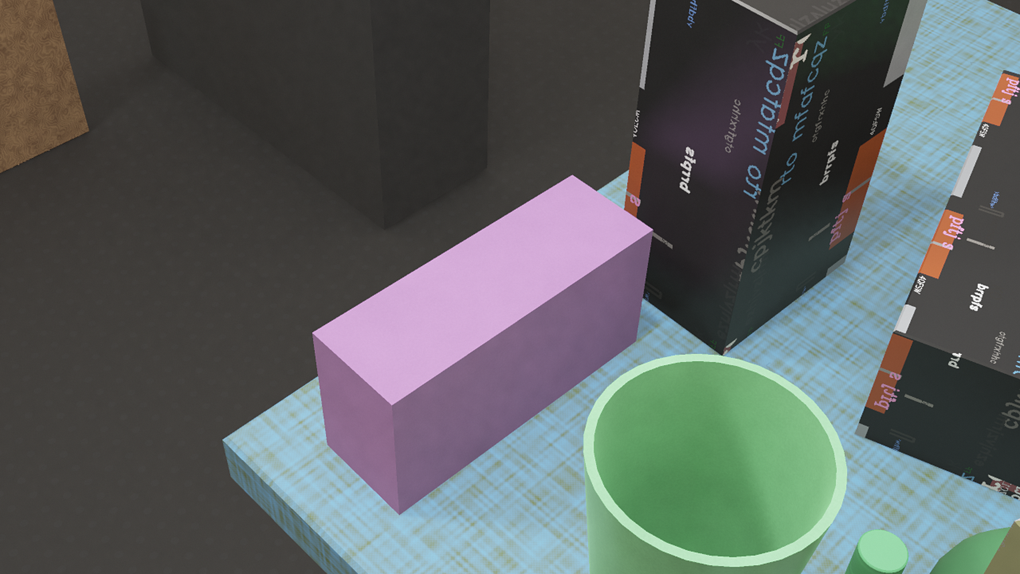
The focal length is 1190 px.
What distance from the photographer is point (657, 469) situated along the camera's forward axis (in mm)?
403

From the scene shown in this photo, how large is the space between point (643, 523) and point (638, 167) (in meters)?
0.16

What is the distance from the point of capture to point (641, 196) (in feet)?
1.69

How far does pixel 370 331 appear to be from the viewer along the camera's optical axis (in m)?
0.44

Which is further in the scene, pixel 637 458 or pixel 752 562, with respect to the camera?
pixel 637 458

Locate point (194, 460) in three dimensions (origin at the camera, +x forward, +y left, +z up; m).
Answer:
(1.428, 0.379, -0.209)

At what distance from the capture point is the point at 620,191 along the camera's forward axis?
604 mm

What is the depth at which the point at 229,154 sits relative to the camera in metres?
1.84

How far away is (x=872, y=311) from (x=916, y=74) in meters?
0.20

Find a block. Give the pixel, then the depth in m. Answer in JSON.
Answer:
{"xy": [480, 340], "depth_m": 0.438}

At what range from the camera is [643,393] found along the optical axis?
1.233ft

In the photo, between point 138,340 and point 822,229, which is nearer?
point 822,229

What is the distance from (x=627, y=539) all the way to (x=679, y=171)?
19.8 centimetres

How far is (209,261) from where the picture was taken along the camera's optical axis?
1.67m

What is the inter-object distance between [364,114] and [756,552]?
126.6 cm

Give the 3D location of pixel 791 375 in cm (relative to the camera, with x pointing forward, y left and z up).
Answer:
(52.0, -12.3, -3.9)

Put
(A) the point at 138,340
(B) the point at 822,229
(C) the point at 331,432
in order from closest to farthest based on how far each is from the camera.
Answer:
(C) the point at 331,432, (B) the point at 822,229, (A) the point at 138,340

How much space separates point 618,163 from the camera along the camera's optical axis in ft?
6.06
